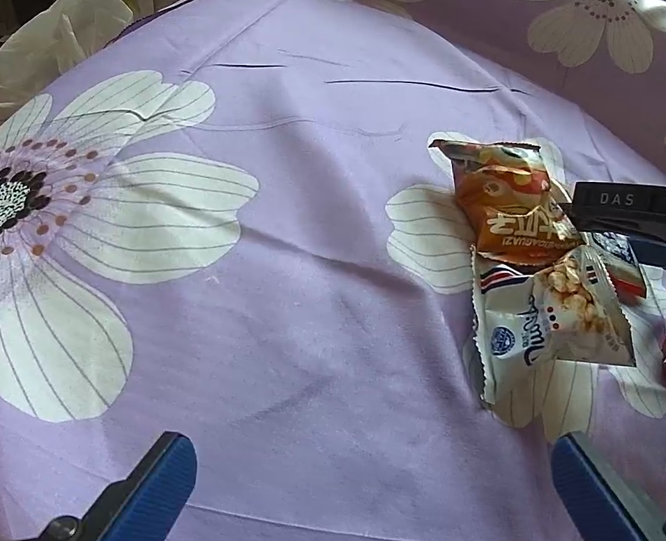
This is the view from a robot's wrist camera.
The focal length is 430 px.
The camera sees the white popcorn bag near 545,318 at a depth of 16.3 cm.
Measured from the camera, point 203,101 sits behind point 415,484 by 9.5 cm.
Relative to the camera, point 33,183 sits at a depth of 17.5 cm.
